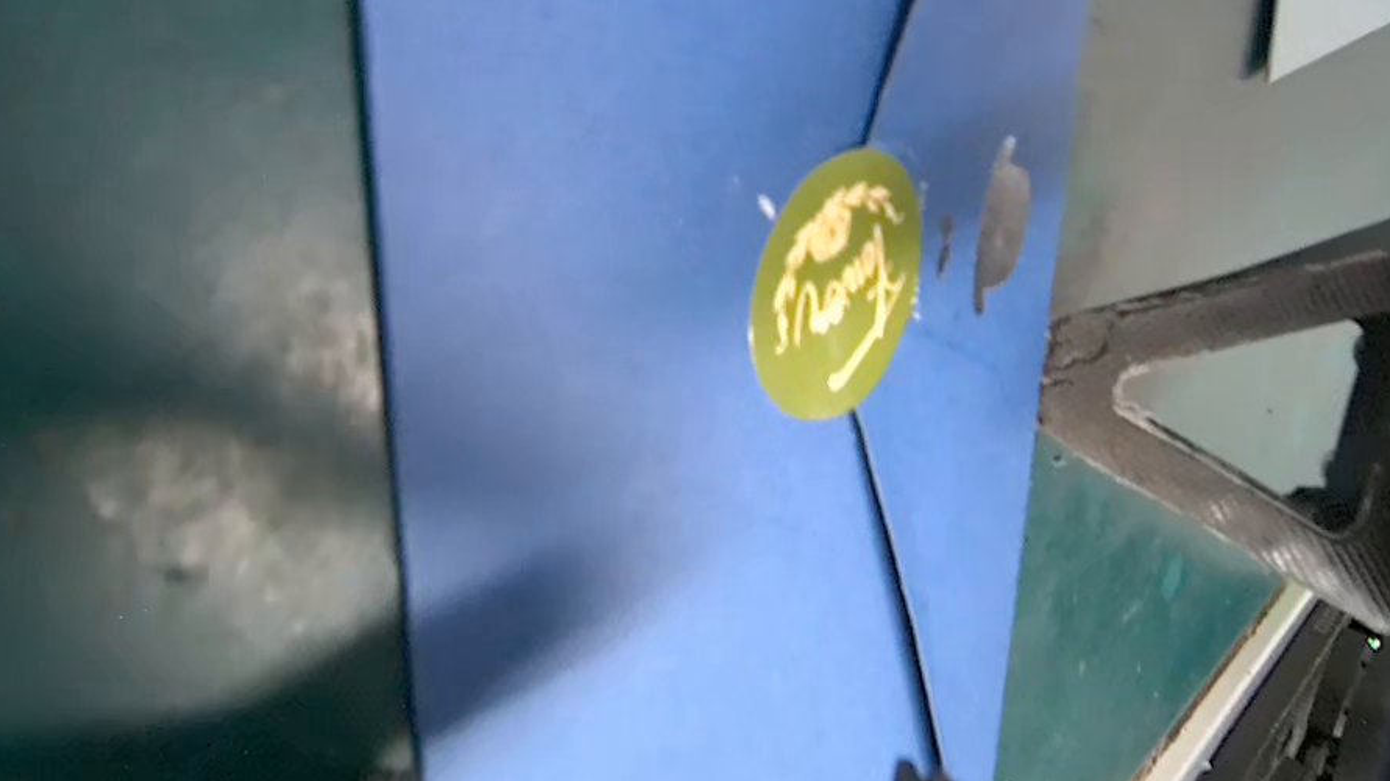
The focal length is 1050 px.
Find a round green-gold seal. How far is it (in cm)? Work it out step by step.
Position in the image: (835, 310)
Edges: (806, 419), (870, 148)
Size in the image = √((870 - 806)² + (419 - 148)²) = 278 px
Real size ≈ 3.2 cm
Distance = focal length · real size / size in the image = 1050 · 3.2 / 278 = 12.1 cm
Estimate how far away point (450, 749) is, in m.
0.099
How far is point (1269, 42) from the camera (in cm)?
21.6
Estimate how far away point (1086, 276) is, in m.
0.177
